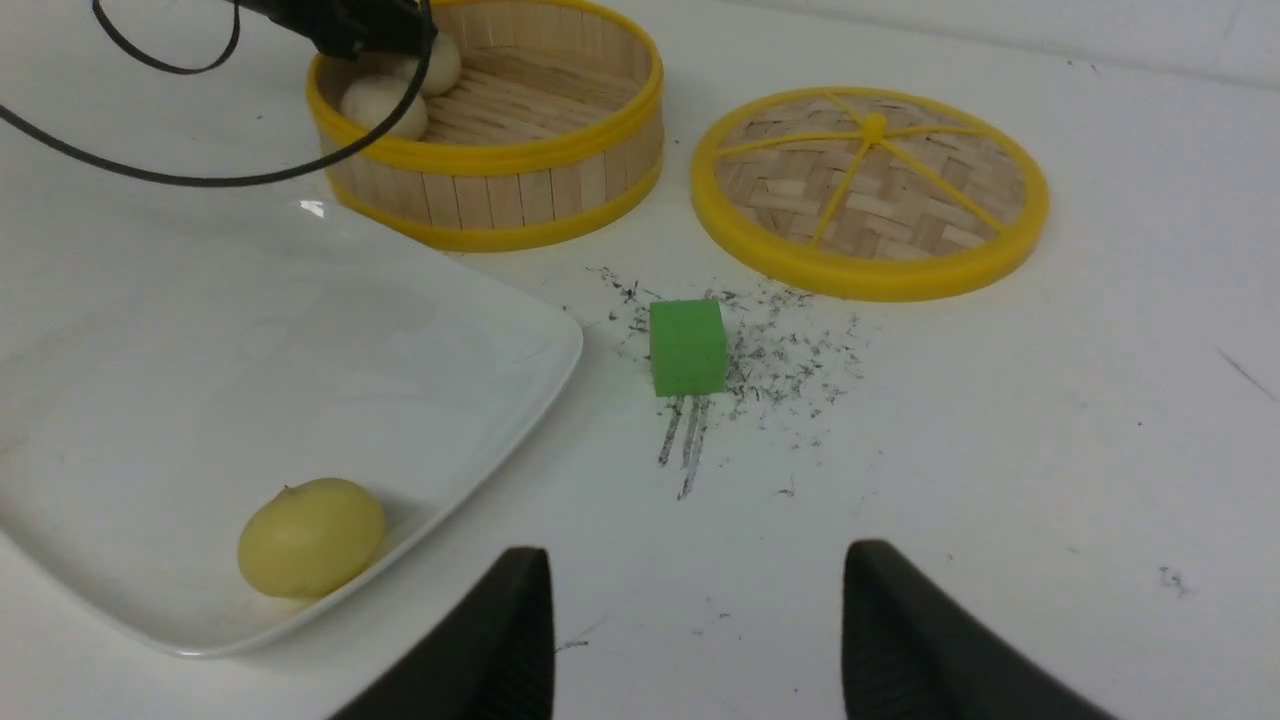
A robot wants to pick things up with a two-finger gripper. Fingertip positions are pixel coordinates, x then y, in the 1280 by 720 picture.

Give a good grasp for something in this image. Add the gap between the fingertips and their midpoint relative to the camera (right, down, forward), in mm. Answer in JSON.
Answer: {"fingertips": [[628, 362], [739, 360]], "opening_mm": 56, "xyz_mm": [13, -8, 458]}

